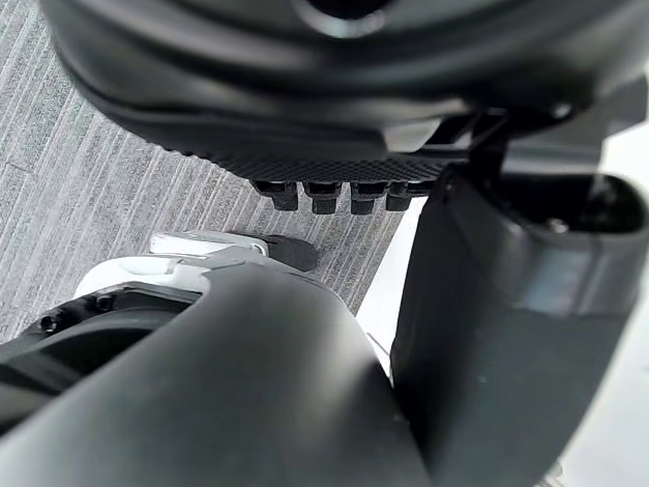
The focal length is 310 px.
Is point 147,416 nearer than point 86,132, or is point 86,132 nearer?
point 147,416

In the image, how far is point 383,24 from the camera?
4.3cm

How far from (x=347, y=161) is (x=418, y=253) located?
2.8cm

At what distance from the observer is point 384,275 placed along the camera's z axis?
603mm

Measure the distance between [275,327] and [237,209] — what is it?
52.7cm

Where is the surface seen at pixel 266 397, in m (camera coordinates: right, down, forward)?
(-0.011, 0.030, 0.061)

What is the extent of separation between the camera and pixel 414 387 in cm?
6.4

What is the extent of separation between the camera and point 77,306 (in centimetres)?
14.9

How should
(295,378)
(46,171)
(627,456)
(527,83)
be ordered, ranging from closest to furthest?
1. (527,83)
2. (295,378)
3. (627,456)
4. (46,171)

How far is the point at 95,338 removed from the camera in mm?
94

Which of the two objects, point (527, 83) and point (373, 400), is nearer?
point (527, 83)

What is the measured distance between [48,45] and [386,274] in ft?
2.279

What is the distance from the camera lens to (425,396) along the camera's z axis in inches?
2.34

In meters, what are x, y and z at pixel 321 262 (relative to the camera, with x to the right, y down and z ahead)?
(-0.004, 0.039, 0.615)

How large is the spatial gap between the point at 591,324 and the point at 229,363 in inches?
2.54

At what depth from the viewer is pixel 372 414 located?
0.065 m

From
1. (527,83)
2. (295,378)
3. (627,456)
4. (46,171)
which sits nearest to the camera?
(527,83)

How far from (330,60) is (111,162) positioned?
2.051 ft

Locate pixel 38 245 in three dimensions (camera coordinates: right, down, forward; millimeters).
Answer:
(-481, 3, 544)

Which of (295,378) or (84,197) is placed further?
(84,197)

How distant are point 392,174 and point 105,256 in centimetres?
61.9

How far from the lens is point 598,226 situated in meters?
0.045

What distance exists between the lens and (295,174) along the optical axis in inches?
3.37
